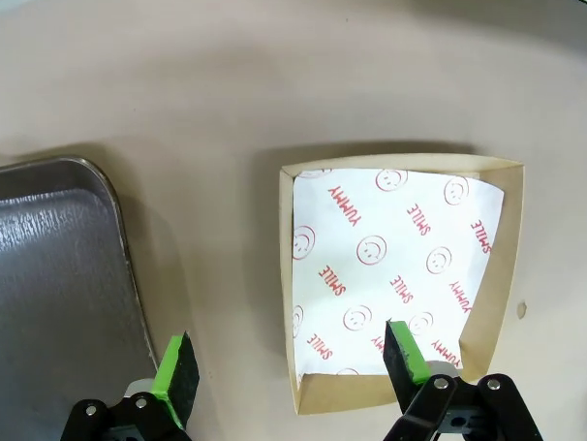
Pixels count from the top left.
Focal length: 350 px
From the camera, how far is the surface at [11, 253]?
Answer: approximately 7 inches
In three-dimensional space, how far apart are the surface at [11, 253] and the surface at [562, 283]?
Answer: approximately 16 inches
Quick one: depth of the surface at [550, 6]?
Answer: approximately 6 inches
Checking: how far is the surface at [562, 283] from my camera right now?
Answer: approximately 9 inches
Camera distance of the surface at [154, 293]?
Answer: approximately 7 inches
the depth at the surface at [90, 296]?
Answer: approximately 7 inches
